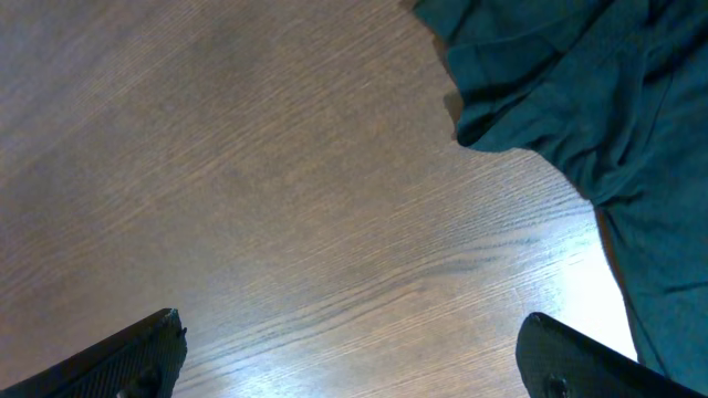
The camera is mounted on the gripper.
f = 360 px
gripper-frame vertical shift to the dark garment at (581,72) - 0.05 m up.
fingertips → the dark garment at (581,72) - 0.24 m.
